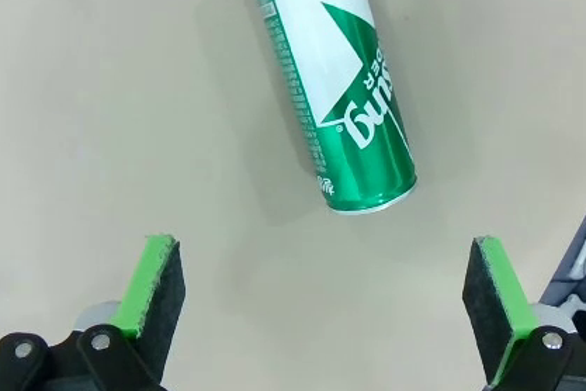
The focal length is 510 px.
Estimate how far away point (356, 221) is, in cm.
30.6
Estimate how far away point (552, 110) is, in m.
0.32
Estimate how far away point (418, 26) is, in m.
0.29
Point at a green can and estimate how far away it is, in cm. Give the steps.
Pixel: (336, 94)
Edges: (290, 92), (385, 62)
Apparent size = √((385 − 290)² + (92 − 62)²) = 100 px
Real size ≈ 4.8 cm
Distance from the camera = focal length × real size ÷ apparent size = 510 × 4.8 ÷ 100 = 24.5 cm
